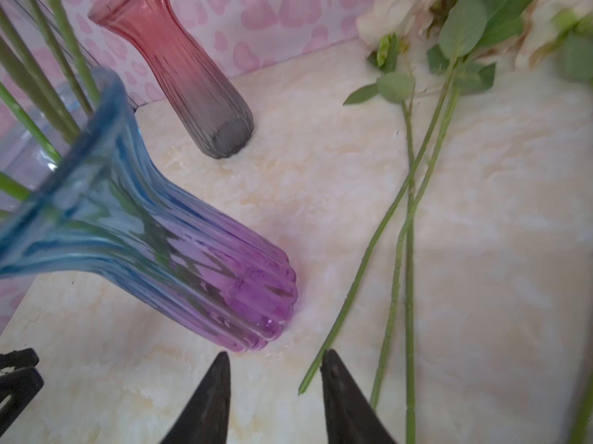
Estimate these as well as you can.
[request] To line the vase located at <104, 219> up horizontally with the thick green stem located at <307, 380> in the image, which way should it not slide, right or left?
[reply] left
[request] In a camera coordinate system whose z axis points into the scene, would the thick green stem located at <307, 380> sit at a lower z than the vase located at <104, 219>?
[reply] no
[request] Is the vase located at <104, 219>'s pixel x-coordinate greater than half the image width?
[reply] no
